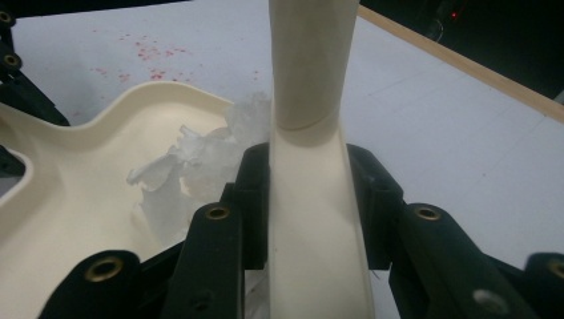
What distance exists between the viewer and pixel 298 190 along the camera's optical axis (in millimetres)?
89

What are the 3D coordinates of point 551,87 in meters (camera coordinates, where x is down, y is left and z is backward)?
(-0.314, -1.172, -1.248)

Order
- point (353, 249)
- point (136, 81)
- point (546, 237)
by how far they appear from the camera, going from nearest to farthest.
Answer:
point (353, 249) < point (546, 237) < point (136, 81)

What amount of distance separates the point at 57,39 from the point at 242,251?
33.2 cm

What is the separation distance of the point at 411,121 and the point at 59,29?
0.359 metres

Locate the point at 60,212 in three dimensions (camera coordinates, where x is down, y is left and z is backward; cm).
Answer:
(2.9, 12.3, -16.0)

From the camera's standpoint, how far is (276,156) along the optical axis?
0.098 m

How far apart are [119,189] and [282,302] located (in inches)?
5.67

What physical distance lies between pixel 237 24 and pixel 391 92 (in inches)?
7.87

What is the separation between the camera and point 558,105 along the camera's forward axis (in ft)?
1.183

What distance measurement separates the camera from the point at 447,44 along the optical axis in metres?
1.659

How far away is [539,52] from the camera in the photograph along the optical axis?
1.266 metres

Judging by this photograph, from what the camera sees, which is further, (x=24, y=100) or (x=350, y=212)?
(x=24, y=100)

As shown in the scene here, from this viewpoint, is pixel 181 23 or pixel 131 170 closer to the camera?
pixel 131 170

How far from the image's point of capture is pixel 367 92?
286 millimetres

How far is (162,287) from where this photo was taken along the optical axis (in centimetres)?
6.5

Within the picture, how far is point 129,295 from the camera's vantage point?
0.054 m
